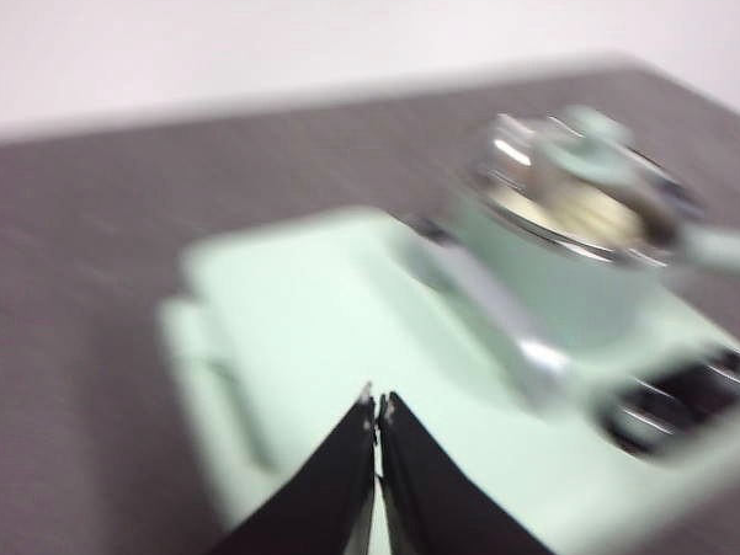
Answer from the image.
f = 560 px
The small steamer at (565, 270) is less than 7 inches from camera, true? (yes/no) No.
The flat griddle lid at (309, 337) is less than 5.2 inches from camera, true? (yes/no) No.
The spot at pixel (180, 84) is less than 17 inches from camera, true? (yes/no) No.
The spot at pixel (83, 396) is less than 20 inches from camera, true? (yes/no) Yes.
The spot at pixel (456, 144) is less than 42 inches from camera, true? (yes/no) Yes.
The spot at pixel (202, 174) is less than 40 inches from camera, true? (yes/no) Yes.
